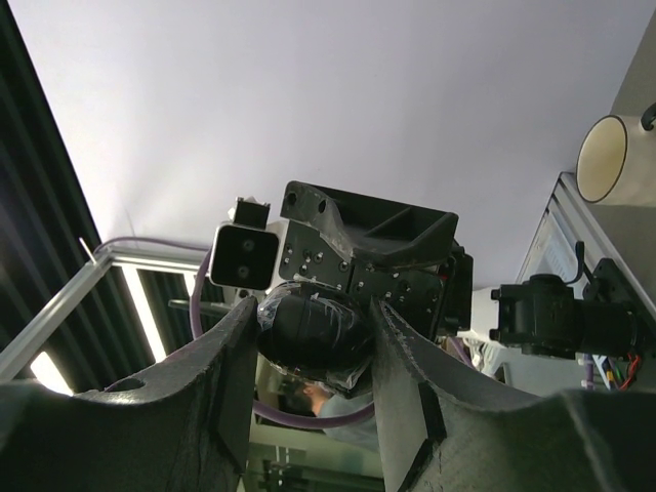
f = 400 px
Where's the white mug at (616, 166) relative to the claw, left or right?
right
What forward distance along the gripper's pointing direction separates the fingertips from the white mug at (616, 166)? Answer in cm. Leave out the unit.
24.1
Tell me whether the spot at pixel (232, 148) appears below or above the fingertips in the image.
above
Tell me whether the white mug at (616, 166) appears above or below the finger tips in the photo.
above
